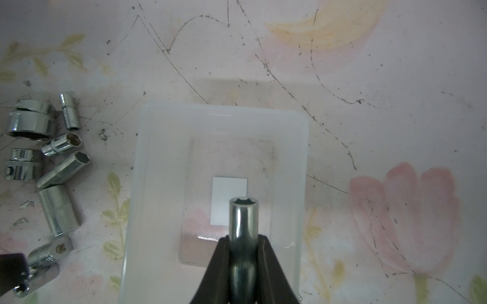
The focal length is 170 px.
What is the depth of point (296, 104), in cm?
18.0
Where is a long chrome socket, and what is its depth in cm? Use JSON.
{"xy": [78, 159], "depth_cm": 17.5}
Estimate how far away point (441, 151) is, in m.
0.170
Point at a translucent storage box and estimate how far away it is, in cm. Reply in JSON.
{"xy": [205, 147], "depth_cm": 18.0}
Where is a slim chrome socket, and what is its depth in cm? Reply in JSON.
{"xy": [46, 254], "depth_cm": 16.6}
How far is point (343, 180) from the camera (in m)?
0.173
